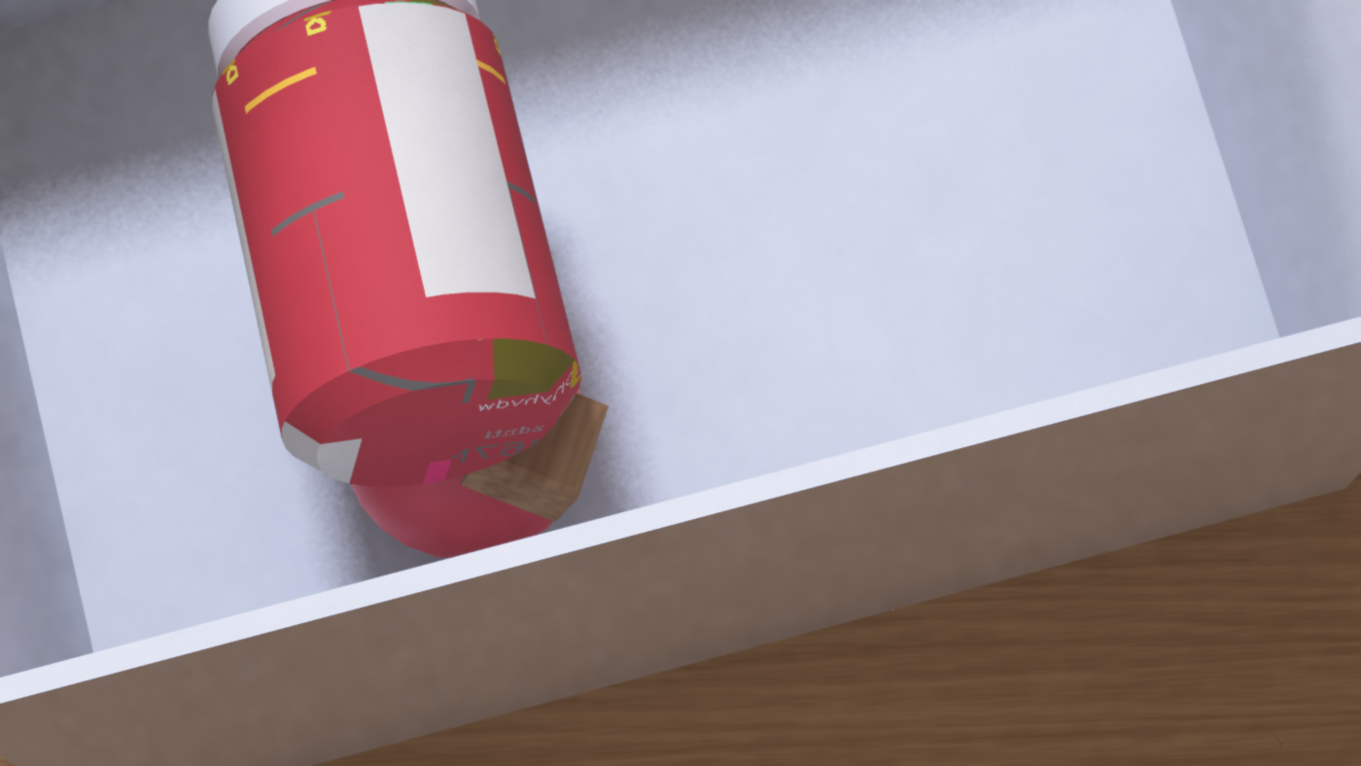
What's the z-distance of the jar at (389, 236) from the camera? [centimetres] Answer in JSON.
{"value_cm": 62.7}

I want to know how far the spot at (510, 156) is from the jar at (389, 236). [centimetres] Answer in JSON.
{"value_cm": 3.8}

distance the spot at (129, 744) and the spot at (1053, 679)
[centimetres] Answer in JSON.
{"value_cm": 22.1}

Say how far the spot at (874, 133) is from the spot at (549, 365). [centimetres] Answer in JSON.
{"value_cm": 16.7}

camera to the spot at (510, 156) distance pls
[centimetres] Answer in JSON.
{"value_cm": 65.2}

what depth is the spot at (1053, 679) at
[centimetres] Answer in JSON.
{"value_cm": 74.4}

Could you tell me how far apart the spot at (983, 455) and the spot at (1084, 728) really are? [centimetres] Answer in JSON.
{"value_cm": 16.4}

